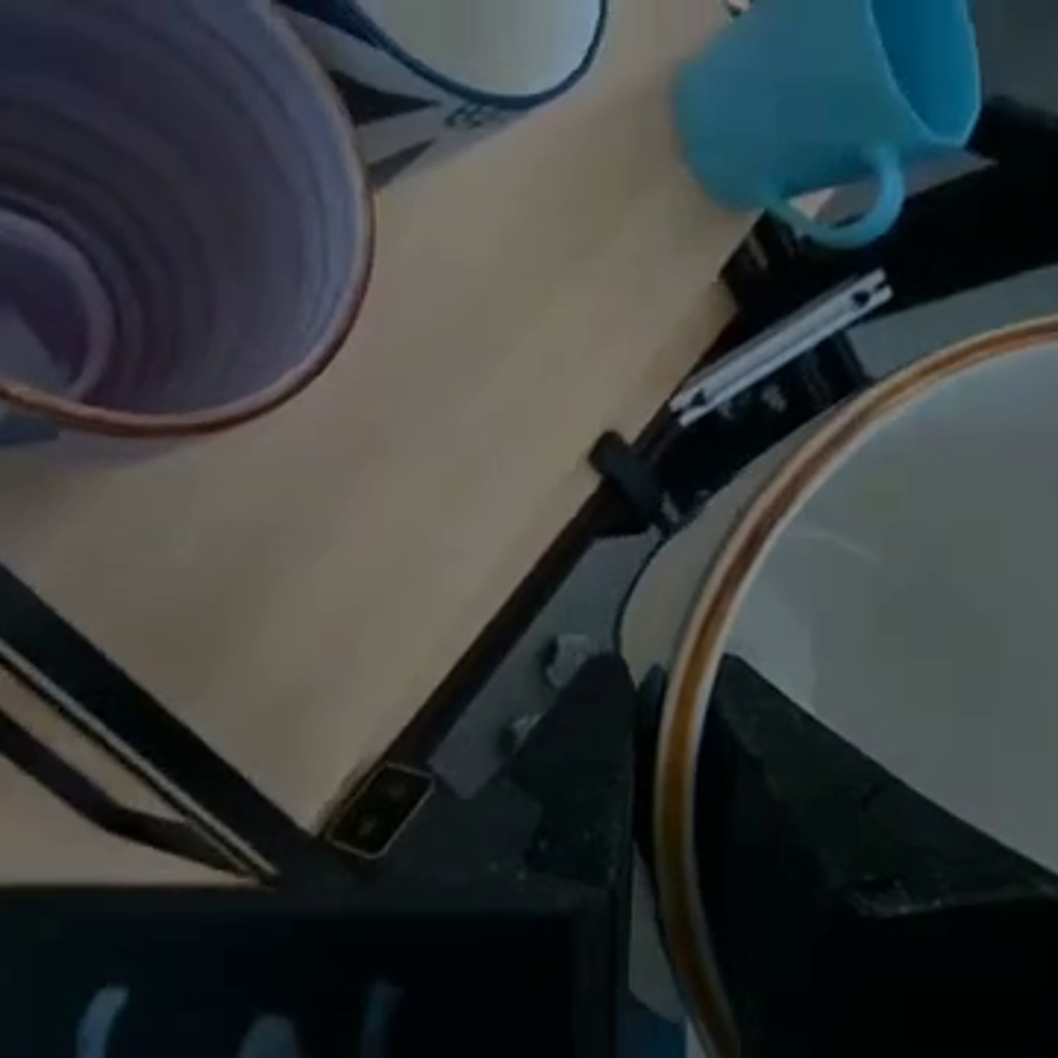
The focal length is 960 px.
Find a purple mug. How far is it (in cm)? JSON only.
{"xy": [63, 189], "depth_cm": 21.0}
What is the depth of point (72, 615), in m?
0.236
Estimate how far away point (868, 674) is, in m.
0.127
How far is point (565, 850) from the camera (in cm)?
6.3
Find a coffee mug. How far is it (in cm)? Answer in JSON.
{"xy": [827, 92], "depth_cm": 34.3}
